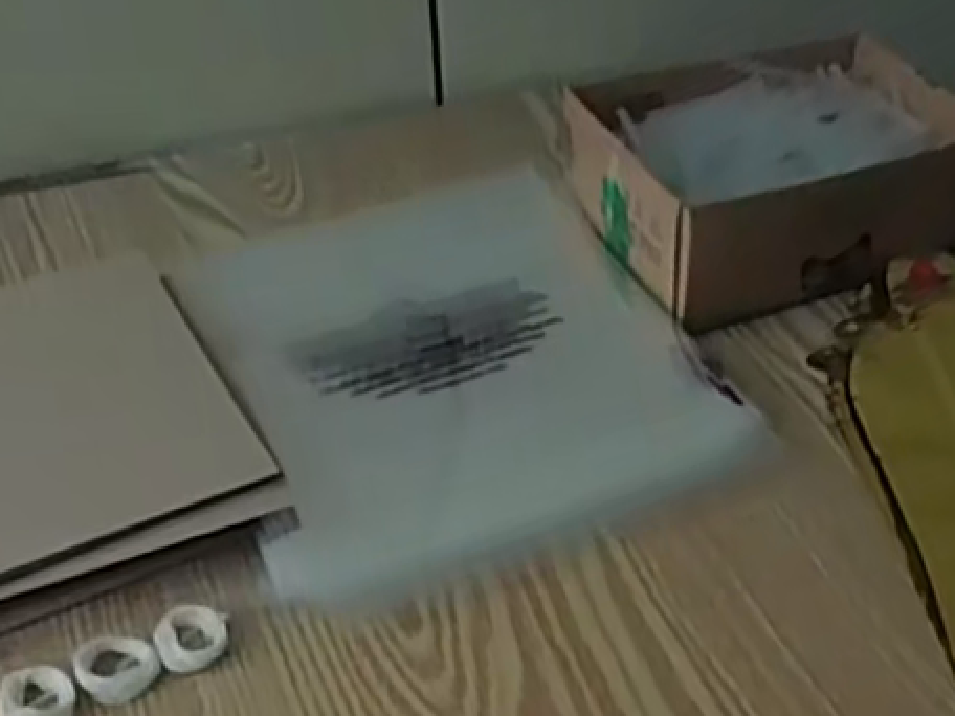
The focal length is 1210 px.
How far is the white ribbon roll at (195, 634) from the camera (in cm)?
43.1
